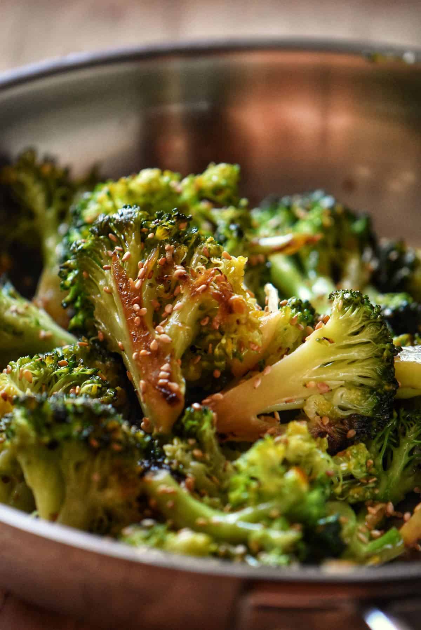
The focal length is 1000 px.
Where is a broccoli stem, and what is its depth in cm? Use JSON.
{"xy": [218, 518], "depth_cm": 20.4}
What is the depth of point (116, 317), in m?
0.233
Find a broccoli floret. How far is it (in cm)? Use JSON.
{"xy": [161, 305], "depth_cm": 23.0}
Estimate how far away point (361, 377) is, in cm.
23.0
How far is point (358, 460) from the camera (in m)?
0.229
